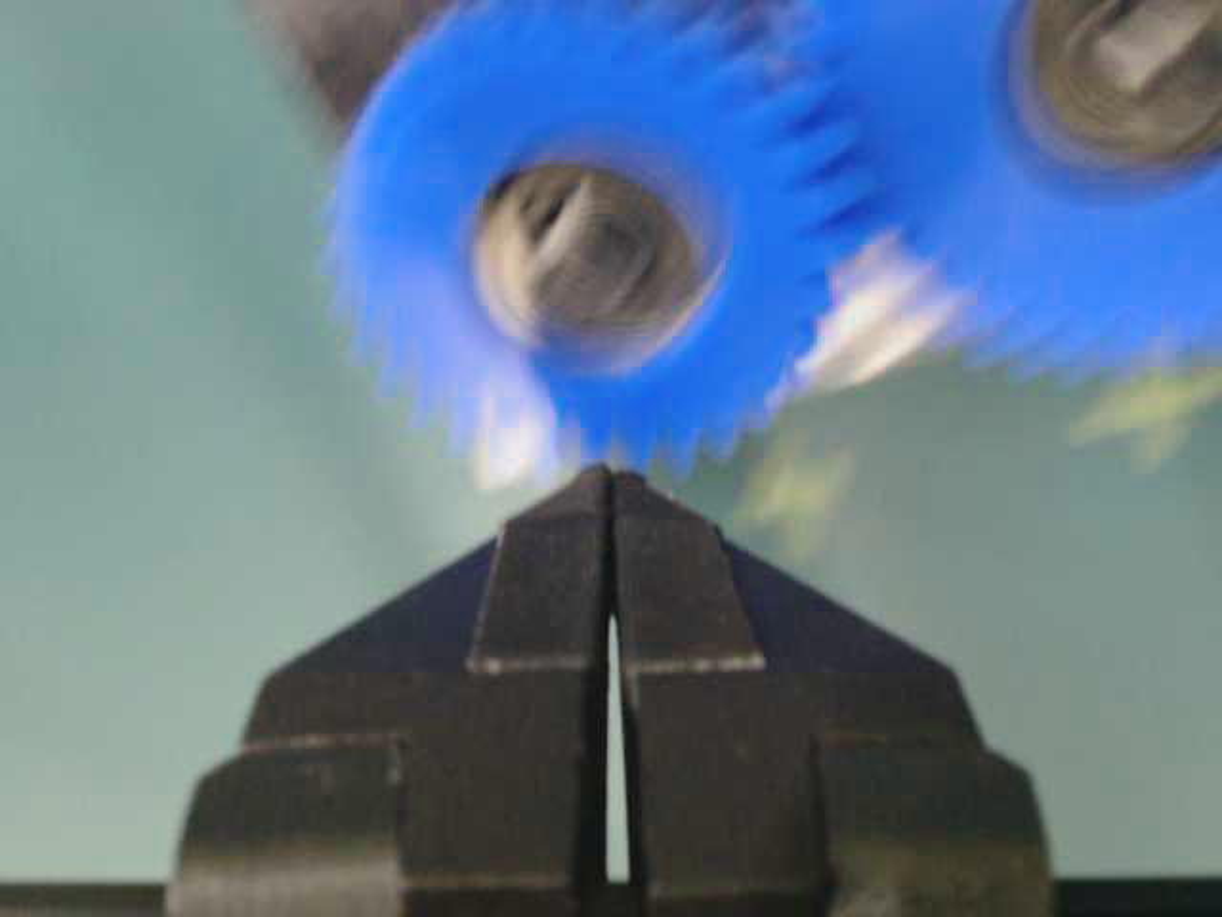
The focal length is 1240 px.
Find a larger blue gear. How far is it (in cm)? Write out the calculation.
Position in the image: (659, 94)
Opposite edges: (337, 198), (846, 253)
Size in the image = sqrt((846 - 337)**2 + (253 - 198)**2) = 512 px
Physical size ~ 6.2 cm
Depth = focal length * physical size / size in the image = 1240 * 6.2 / 512 = 15.0 cm
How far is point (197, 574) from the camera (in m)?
0.269
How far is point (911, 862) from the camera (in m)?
0.078
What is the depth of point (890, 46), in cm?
14.3
